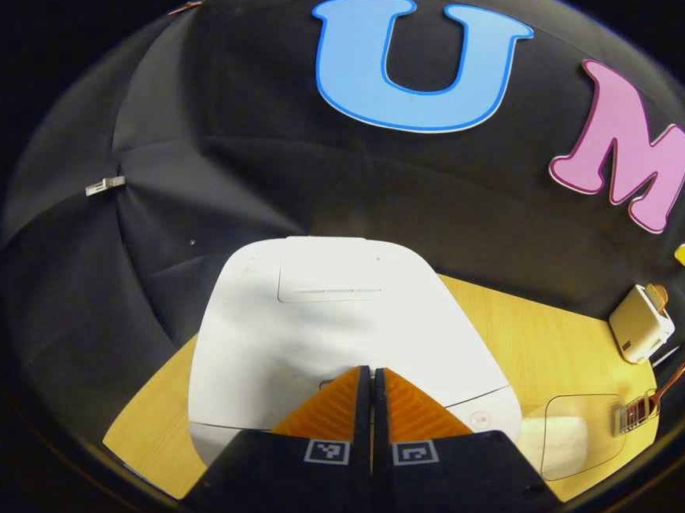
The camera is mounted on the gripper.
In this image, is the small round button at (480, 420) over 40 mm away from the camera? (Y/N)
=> Y
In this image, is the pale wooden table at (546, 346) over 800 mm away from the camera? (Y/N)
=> N
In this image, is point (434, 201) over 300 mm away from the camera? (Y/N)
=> Y
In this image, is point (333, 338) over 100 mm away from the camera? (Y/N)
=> Y
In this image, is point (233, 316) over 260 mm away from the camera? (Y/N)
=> N
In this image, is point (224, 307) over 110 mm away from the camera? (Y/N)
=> Y
